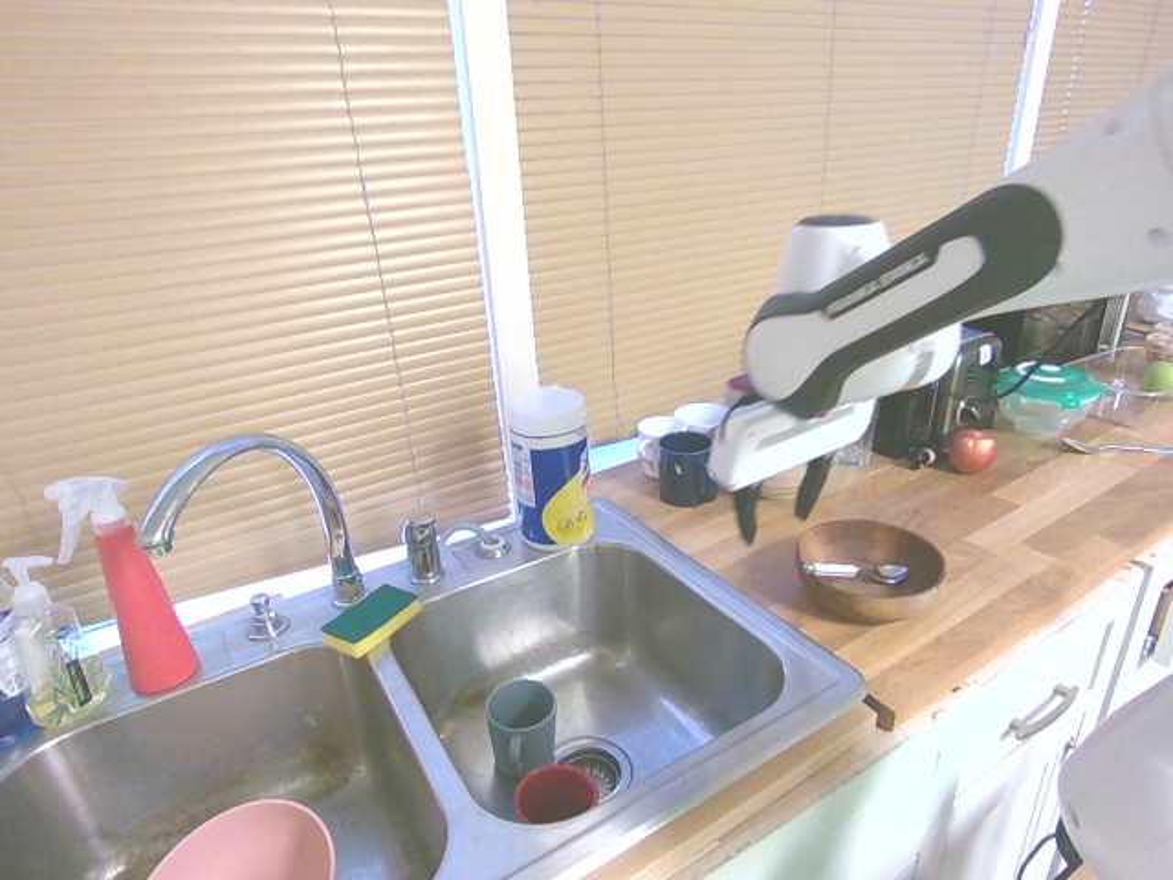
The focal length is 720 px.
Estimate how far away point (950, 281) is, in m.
0.429
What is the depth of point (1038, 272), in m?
0.396
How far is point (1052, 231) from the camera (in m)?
0.386
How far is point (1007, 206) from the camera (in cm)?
39.7
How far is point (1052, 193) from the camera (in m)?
0.389
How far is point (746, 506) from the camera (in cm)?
75.8
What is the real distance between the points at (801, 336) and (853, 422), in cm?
27.7
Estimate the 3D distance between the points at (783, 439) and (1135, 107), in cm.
39.9
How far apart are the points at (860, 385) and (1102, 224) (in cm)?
19.5
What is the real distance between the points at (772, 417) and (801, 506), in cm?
18.2
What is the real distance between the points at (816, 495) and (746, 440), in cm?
17.5
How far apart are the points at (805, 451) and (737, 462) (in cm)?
9.6
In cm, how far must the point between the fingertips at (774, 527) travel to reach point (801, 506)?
4.2
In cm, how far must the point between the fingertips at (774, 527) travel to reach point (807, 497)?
5.0
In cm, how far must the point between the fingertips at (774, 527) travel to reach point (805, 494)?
5.2
